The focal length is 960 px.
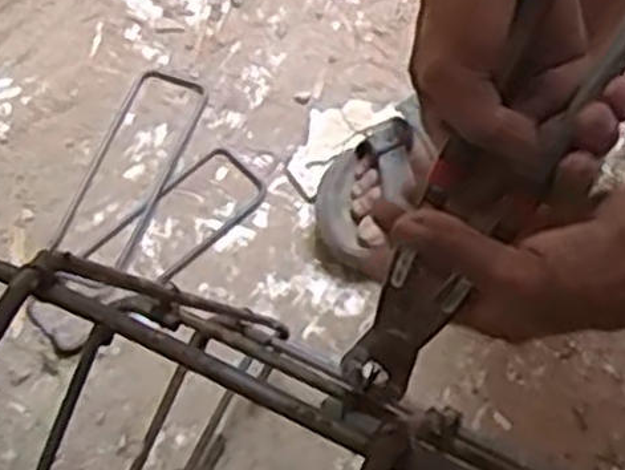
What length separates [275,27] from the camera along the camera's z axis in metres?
0.998

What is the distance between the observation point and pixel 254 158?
3.049 ft

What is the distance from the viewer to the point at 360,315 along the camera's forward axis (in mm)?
855

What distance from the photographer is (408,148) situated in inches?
33.97

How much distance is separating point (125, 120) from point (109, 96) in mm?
35

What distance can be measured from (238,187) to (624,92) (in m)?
0.532

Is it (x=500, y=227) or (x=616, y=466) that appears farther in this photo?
(x=616, y=466)

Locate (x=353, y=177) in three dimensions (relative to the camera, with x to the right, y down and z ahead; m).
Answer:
(0.037, -0.052, 0.870)

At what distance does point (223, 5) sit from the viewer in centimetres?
101.2

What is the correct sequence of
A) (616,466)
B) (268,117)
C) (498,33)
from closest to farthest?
1. (498,33)
2. (616,466)
3. (268,117)

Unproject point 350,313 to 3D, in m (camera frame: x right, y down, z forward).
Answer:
(0.034, 0.070, 0.855)

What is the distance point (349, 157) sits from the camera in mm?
878

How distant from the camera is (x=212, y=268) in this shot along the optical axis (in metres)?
0.876

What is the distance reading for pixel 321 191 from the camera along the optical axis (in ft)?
2.867

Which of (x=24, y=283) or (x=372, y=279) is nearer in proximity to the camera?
(x=24, y=283)

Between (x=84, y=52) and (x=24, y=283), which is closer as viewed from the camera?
(x=24, y=283)

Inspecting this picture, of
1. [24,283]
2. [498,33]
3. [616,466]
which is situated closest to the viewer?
[24,283]

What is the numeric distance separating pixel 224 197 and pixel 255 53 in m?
0.169

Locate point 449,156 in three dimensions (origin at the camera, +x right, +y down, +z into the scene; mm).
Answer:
(63, -36, 445)

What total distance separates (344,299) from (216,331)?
1.305 feet

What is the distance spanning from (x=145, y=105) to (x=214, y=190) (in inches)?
4.80

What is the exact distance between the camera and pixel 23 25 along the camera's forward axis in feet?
3.268

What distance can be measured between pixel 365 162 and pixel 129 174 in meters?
0.231
